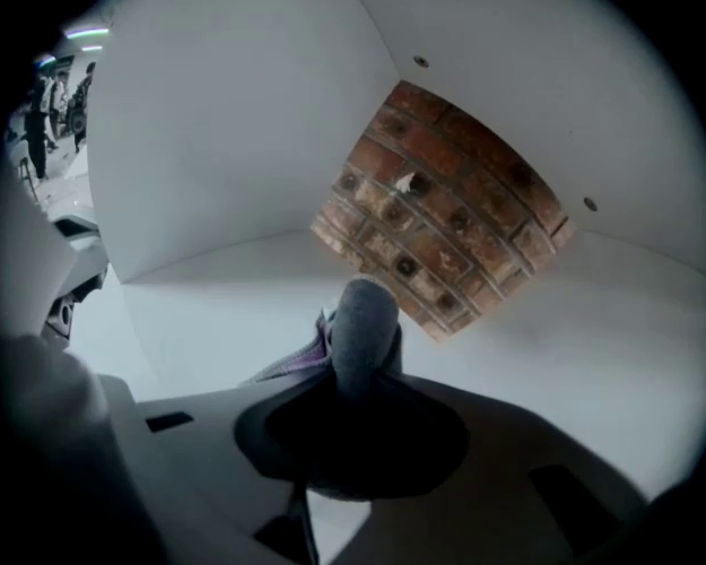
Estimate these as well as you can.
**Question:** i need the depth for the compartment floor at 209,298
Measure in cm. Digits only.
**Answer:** 10.8

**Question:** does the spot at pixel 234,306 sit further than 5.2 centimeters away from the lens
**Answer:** yes

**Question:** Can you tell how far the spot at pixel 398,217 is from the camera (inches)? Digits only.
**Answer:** 10.5

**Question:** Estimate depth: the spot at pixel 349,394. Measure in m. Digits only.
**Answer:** 0.094

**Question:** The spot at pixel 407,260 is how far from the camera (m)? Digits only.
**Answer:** 0.289

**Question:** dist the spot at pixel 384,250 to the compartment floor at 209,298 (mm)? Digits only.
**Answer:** 263

